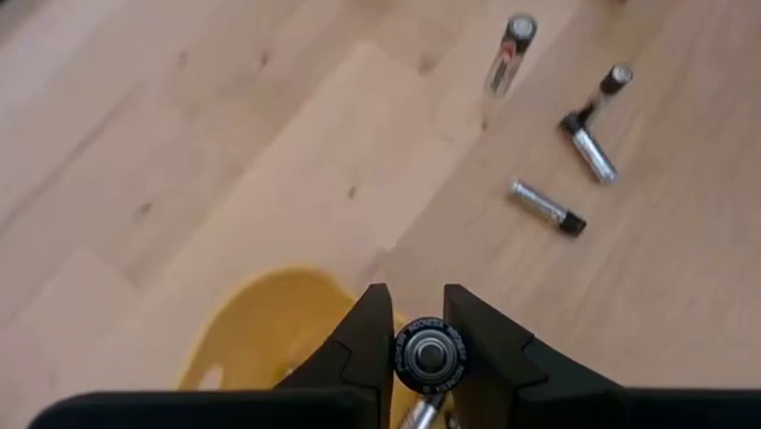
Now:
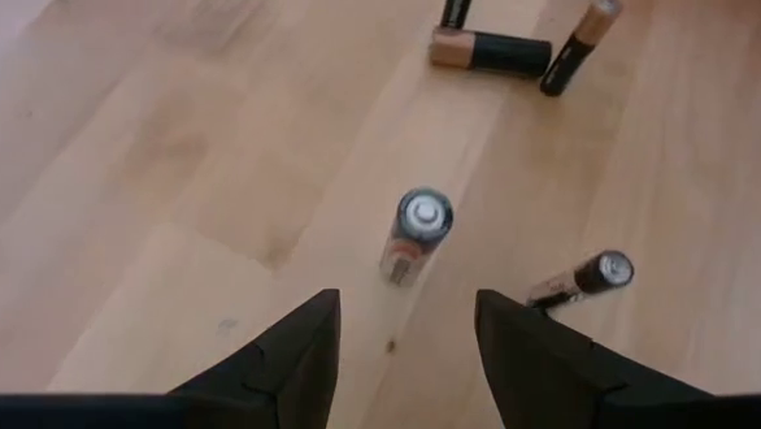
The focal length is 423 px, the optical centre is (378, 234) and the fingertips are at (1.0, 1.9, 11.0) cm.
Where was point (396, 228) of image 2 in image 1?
[505, 34]
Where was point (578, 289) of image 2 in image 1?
[601, 92]
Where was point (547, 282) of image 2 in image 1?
[585, 100]
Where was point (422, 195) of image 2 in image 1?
[522, 16]
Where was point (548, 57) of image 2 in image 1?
out of view
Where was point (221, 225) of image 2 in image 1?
[394, 47]
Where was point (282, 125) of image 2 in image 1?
out of view
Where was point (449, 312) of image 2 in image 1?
[523, 113]
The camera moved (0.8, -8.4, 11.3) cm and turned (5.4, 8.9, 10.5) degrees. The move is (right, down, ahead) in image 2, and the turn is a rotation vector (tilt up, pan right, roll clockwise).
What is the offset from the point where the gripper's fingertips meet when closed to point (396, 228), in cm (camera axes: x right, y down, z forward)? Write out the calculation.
In image 1: (505, 34)
Lens distortion: small
With the camera's turn undone = (505, 34) rotated by (-5.4, -8.9, -10.5) degrees = (401, 73)
Parallax in y = 73 − 228 = -155 px
Pixels from centre = 73 − 234 = -161 px
Depth = (focal length × move down − pixels from centre × move ahead) ÷ parallax = (423 × (-8.4) − (-161) × 11.3) ÷ (-155) = (-3553.2 − (-1819.3)) ÷ (-155) = -1733.9 ÷ (-155) = 11.2 cm
Right of the camera = (x − centre x) × depth ÷ focal length = (396 − 378) × 11.2 ÷ 423 = 0.5 cm
Down from the camera = (y − centre y) × depth ÷ focal length = (228 − 234) × 11.2 ÷ 423 = -0.2 cm
Offset = (right, down, depth) − fingertips = (0.5, -0.2, 11.2) − (1.0, 1.9, 11.0) = (-0.5, -2.1, 0.2) cm
Would closing now pinch that exact spot? no
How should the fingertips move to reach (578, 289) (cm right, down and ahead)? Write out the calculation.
In image 1: (601, 92)
Lens distortion: small
With the camera's turn undone = (601, 92) rotated by (-5.4, -8.9, -10.5) degrees = (495, 113)
Parallax in y = 113 − 289 = -176 px
Pixels from centre = 113 − 234 = -121 px
Depth = (focal length × move down − pixels from centre × move ahead) ÷ parallax = (423 × (-8.4) − (-121) × 11.3) ÷ (-176) = (-3553.2 − (-1367.3)) ÷ (-176) = -2185.9 ÷ (-176) = 12.4 cm
Right of the camera = (x − centre x) × depth ÷ focal length = (578 − 378) × 12.4 ÷ 423 = 5.9 cm
Down from the camera = (y − centre y) × depth ÷ focal length = (289 − 234) × 12.4 ÷ 423 = 1.6 cm
Offset = (right, down, depth) − fingertips = (5.9, 1.6, 12.4) − (1.0, 1.9, 11.0) = (4.9, -0.3, 1.4) cm
Would closing now pinch that exact spot? maybe
